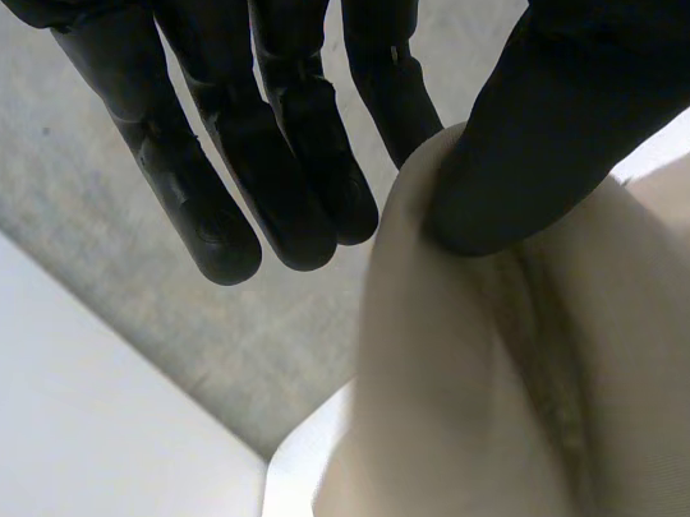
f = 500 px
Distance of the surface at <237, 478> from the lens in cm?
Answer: 60.5
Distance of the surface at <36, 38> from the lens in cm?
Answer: 56.0
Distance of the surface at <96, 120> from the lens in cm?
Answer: 58.2
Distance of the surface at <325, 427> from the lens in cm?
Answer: 62.9
